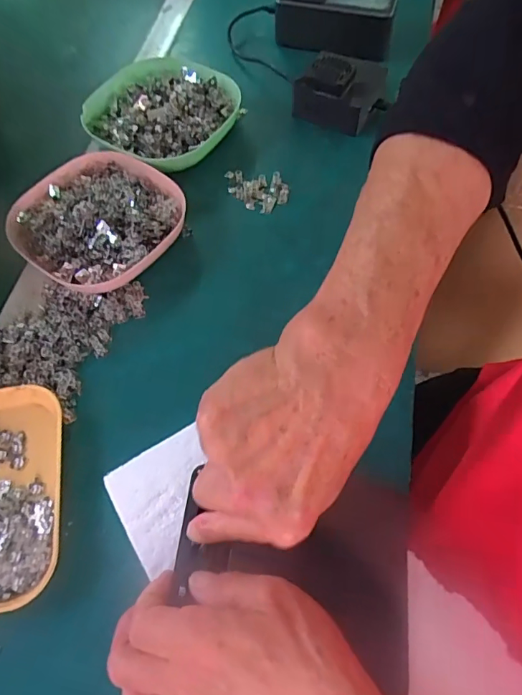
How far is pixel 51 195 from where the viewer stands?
0.425 meters

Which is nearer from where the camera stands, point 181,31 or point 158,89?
point 158,89

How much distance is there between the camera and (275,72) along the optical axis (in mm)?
501

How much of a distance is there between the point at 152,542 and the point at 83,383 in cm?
13.6

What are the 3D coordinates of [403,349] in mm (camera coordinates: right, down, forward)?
(68, 1, 227)

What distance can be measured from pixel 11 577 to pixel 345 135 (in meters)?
0.467

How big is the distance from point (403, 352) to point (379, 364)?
1.5 centimetres

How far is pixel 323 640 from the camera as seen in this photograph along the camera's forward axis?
221mm

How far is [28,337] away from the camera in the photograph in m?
0.375

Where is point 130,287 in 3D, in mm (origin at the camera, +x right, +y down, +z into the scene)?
(-108, -50, 396)

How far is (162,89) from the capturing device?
479mm

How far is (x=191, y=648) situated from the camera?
22.3 cm

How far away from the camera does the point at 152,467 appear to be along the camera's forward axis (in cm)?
31.8

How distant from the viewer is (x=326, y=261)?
0.425 m

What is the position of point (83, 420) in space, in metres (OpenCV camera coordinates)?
(-0.131, 0.054, 0.353)

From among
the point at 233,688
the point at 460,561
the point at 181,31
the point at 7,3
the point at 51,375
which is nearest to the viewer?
the point at 233,688

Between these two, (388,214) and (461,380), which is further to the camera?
(461,380)

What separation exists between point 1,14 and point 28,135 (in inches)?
25.27

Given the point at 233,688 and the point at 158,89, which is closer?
the point at 233,688

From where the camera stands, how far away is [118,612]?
30.0 centimetres

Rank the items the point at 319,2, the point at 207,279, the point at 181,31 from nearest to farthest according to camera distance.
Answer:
the point at 207,279 < the point at 319,2 < the point at 181,31

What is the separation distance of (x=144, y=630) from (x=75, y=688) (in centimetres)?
8.8

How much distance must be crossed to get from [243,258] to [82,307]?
14.1 centimetres
